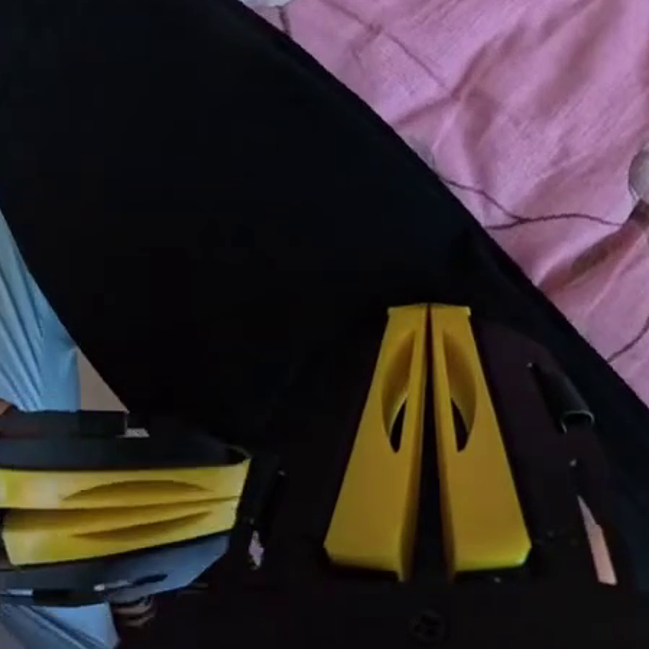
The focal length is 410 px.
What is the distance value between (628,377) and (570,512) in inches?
5.02

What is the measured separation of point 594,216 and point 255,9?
0.731 ft

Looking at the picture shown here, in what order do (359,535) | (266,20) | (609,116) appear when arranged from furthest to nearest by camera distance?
(266,20), (609,116), (359,535)

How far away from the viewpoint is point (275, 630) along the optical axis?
4.8 cm

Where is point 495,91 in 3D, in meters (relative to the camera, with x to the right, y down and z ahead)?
(0.076, -0.111, 0.161)

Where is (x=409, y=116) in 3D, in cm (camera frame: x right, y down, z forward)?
(3.7, -9.9, 17.6)

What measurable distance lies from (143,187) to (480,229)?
178 millimetres

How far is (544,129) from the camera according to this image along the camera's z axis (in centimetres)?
15.4

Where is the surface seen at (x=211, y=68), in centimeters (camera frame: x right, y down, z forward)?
(-6.9, -13.7, 19.8)

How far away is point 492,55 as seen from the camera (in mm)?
160

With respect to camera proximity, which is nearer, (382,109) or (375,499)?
(375,499)

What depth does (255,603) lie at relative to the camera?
0.170ft

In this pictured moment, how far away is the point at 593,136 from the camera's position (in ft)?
0.48

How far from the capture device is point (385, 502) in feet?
0.22

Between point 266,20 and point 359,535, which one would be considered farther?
point 266,20

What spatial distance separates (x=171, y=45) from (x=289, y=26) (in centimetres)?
7.5

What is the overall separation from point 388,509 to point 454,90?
0.600 ft

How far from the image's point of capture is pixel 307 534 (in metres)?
0.07

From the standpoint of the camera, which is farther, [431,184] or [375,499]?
[431,184]

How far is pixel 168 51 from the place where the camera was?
208 millimetres

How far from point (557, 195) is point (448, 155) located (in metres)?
0.05

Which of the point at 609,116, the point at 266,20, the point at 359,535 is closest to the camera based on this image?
the point at 359,535

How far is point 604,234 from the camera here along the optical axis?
14.9cm
